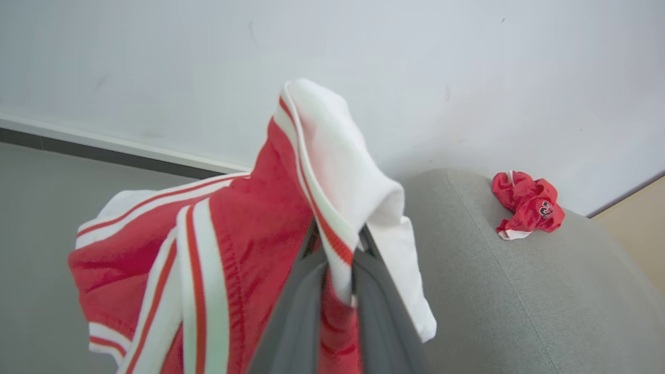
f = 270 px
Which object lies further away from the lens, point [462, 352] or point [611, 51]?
Point [611, 51]
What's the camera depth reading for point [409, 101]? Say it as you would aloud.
Sixty centimetres
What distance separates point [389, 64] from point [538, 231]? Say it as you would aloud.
Forty-seven centimetres
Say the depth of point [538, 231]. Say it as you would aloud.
Fifty-five centimetres
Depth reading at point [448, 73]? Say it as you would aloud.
Fifty-seven centimetres
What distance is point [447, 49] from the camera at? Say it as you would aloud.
Fifty-three centimetres
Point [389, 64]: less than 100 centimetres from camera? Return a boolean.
True
